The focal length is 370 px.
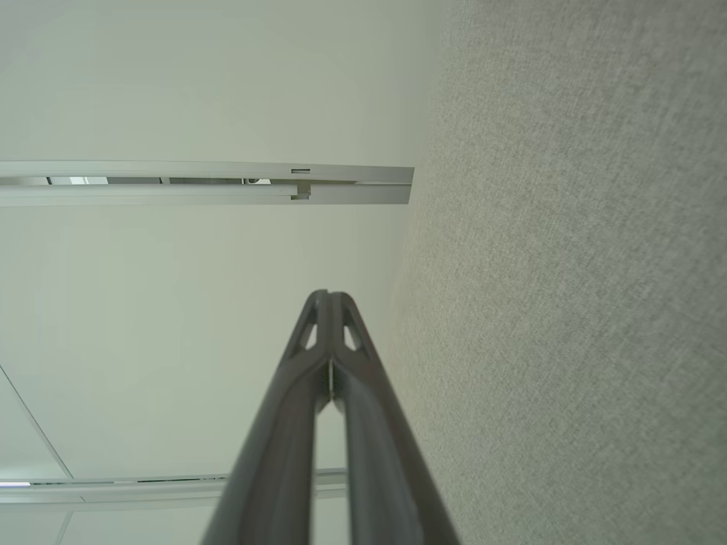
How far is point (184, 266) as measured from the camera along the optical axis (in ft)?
2.120

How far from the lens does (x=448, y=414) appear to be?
0.314m

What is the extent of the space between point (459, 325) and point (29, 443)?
114.7 centimetres

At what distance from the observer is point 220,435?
2.888 feet

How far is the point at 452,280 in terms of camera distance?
30.6 centimetres

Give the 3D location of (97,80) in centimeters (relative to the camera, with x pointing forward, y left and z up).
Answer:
(49.9, 38.8, 28.3)

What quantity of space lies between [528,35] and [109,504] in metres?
1.330

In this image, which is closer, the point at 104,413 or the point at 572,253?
the point at 572,253

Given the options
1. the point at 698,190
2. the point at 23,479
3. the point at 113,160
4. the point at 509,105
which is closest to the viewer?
the point at 698,190

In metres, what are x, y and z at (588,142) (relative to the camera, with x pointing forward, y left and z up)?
(0.170, -0.095, 0.055)

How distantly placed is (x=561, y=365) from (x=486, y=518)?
5.49 inches

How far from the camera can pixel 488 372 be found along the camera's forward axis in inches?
9.86

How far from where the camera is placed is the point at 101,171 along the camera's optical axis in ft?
1.803

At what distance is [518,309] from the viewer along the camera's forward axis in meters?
0.218

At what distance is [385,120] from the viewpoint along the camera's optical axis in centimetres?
62.4

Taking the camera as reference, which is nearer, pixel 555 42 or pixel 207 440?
pixel 555 42

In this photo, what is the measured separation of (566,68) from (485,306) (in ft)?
0.452

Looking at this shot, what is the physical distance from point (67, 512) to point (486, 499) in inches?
48.51

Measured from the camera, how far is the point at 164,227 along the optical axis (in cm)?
60.7

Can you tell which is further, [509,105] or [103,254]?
[103,254]

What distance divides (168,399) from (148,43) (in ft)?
2.303

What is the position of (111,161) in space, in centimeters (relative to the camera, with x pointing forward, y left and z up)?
(55.2, 40.0, 17.8)

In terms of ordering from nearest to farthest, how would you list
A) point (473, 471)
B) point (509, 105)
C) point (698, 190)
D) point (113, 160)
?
point (698, 190) → point (509, 105) → point (473, 471) → point (113, 160)
